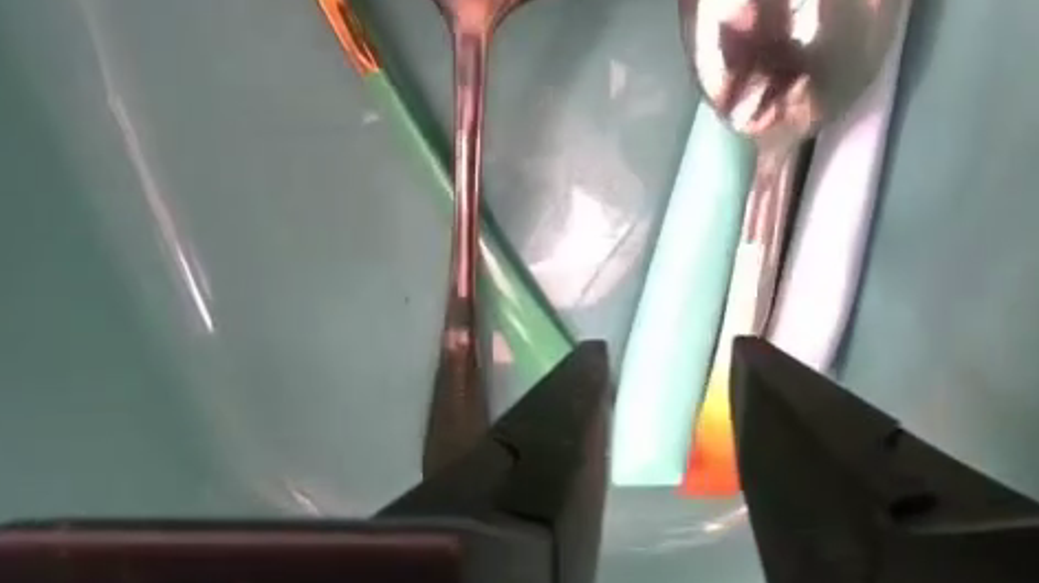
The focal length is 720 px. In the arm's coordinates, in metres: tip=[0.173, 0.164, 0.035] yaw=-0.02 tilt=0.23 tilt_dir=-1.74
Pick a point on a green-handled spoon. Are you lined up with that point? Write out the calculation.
Green-handled spoon: at (681, 313)
Where the gripper would land: (662, 219)
Gap right in the image ≈ 0.005 m
Gap up in the image ≈ -0.020 m
Image right, in the arm's axes = (cos(yaw), sin(yaw)) = (cos(-0.02), sin(-0.02)) = (1.000, -0.020)
Image up, in the arm's axes = (-sin(yaw), cos(yaw)) = (0.020, 1.000)
Move = gap right × image right + gap up × image up = 0.005 × (1.000, -0.020) + (-0.020) × (0.020, 1.000) = (0.005, -0.020) m
Goal = tip + move = (0.173, 0.164) + (0.005, -0.020) = (0.178, 0.144) m
Length of the move = √(0.005² + (-0.020)²) = 0.021 m
Lined up (within 0.02 m)? 0.021 ≥ 0.02, so no
